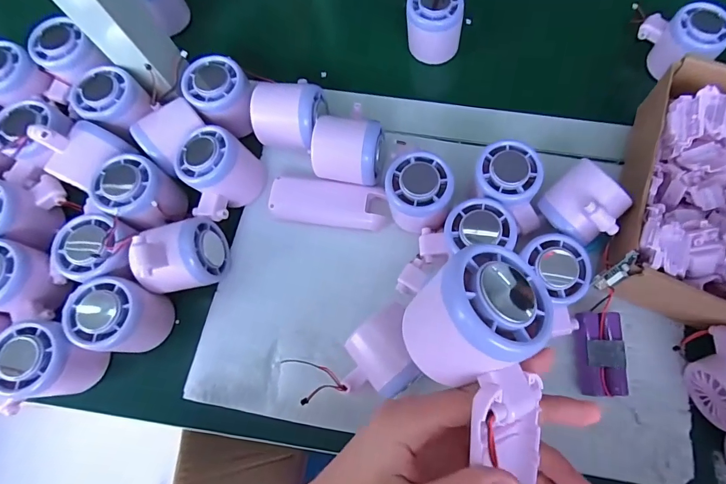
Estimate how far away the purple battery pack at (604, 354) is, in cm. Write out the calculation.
Edges: (597, 312), (603, 396)
Physical size ≈ 6.9 cm
Size in pixels = √((603 - 597)² + (396 - 312)²) = 84 px
Focal length ≈ 400 px
Distance = focal length × physical size / size in pixels = 400 × 6.9 / 84 = 32.9 cm
